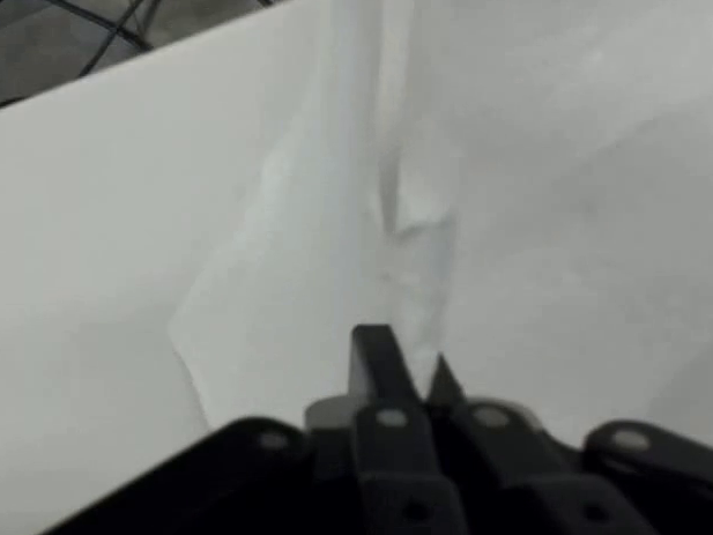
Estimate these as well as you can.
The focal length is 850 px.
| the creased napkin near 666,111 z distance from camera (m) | 0.219 |
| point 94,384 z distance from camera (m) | 0.299 |
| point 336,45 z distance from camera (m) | 0.236 |
